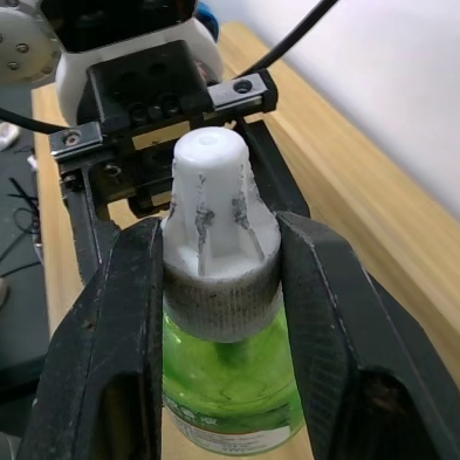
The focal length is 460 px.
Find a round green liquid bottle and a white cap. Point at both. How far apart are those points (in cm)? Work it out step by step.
Round green liquid bottle: pixel (231, 392), depth: about 10.5 cm
White cap: pixel (222, 296), depth: about 8.9 cm
Gap in the image plane: about 2.6 cm
Depth gap = 10.5 - 8.9 = 1.6 cm
Total distance = sqrt(gap in the image plane^2 + depth gap^2) = sqrt(2.6^2 + 1.6^2) = 3.1 cm
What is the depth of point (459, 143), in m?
0.309
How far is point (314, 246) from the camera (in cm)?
7.8
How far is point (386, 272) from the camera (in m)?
0.289
